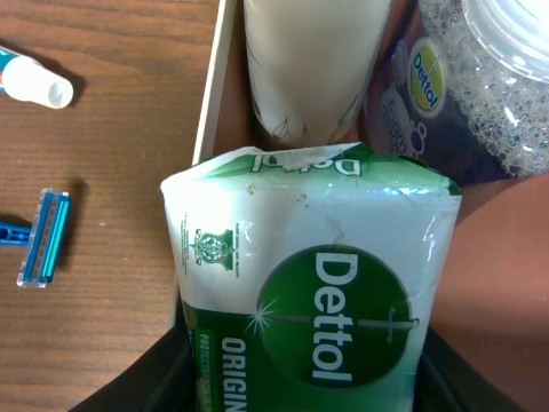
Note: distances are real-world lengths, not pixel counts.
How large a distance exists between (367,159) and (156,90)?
0.167 meters

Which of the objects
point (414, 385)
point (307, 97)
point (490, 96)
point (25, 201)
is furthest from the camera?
point (25, 201)

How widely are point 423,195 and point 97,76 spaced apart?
0.205m

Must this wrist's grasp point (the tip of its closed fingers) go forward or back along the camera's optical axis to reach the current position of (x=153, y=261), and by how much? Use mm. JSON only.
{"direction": "forward", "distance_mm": 91}

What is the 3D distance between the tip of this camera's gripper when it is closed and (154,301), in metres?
0.108

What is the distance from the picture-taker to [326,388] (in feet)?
0.224

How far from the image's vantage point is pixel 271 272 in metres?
0.066

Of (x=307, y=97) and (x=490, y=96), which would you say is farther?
(x=307, y=97)

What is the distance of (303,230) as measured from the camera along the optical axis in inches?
2.53

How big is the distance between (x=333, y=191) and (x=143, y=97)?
174mm

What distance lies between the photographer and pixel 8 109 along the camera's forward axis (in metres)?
0.208

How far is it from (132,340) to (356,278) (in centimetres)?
14.7

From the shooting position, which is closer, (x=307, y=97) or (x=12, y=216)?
(x=307, y=97)

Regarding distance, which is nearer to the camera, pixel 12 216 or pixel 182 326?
pixel 182 326

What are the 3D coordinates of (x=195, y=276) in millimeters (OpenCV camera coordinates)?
(-14, 13, 70)

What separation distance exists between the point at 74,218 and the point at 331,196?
0.168 metres

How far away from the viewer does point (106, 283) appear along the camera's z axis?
184 millimetres

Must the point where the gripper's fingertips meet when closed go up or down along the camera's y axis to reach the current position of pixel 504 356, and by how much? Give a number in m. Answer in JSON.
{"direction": "down", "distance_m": 0.037}

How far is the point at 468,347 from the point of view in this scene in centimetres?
16.8

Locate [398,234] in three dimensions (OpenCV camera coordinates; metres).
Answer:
(0.021, 0.005, 0.062)

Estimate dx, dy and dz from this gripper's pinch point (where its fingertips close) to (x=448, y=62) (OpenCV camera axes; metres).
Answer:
(0.039, -0.074, 0.002)

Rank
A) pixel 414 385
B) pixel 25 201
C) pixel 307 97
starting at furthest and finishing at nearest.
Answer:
pixel 25 201
pixel 307 97
pixel 414 385

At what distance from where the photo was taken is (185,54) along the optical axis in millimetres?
213

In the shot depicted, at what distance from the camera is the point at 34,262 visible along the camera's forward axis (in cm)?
17.3

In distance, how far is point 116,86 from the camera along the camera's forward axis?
0.686 ft

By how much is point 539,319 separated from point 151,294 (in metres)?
0.188

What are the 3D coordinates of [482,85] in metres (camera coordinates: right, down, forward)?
(0.053, -0.031, 0.090)
